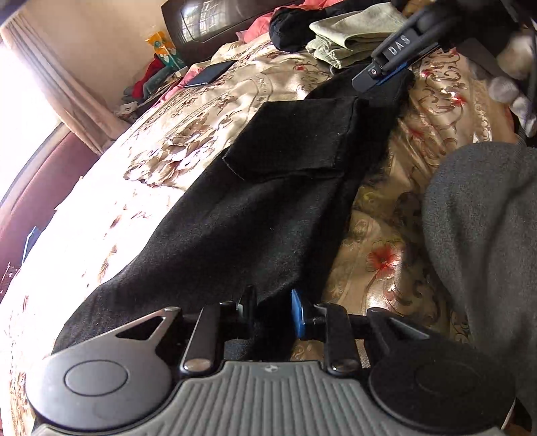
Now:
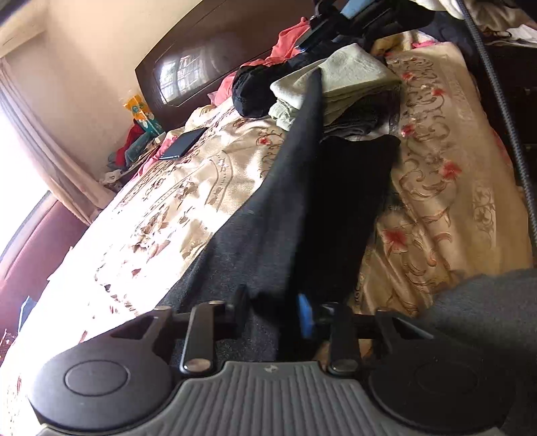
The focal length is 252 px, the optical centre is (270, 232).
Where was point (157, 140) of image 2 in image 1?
[177, 74]
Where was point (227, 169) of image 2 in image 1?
[267, 85]
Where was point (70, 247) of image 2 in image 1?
[81, 177]
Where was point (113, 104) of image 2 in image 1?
[134, 39]
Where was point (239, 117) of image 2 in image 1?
[273, 51]
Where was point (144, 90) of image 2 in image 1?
[169, 26]
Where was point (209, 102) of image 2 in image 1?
[237, 40]
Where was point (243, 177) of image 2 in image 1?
[284, 90]
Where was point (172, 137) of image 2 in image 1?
[197, 69]
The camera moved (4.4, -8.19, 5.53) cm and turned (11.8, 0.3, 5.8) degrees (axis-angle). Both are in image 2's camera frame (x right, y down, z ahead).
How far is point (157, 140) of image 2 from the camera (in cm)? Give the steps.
Match in image 1: (177, 74)
Lens distortion: too large to triangulate
Depth by eye ≈ 152.9 cm
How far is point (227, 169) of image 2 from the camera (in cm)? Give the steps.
Match in image 1: (267, 85)
Lens distortion: too large to triangulate
Depth by eye ≈ 43.7 cm
